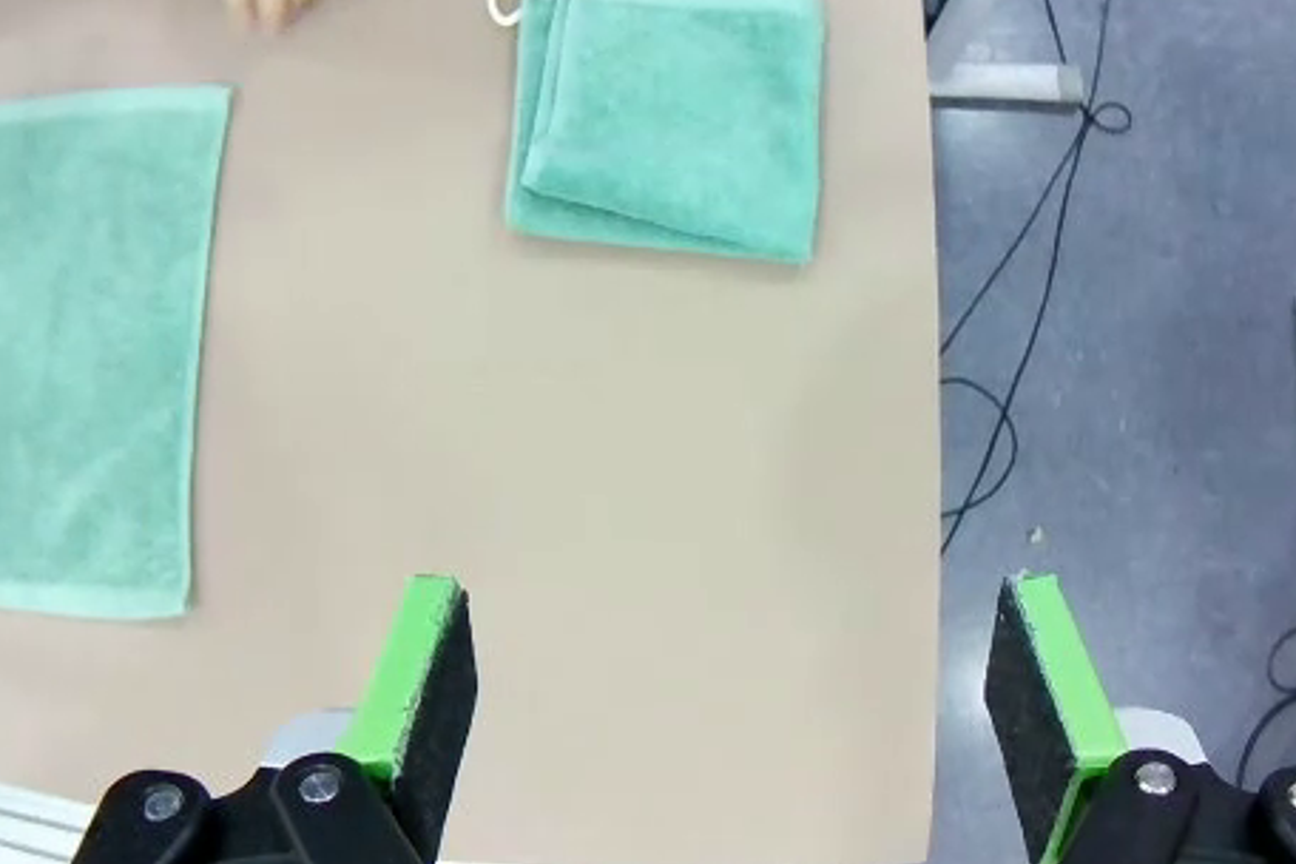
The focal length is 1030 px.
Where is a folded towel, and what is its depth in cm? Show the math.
Position in the image: (669, 103)
Edges: (514, 100), (821, 115)
Size in pixels = √((821 − 514)² + (115 − 100)²) = 307 px
Physical size ≈ 18.4 cm
Distance = focal length × physical size / size in pixels = 1030 × 18.4 / 307 = 61.7 cm
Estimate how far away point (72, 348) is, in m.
0.579
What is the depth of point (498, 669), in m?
0.561
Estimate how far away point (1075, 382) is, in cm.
149.9
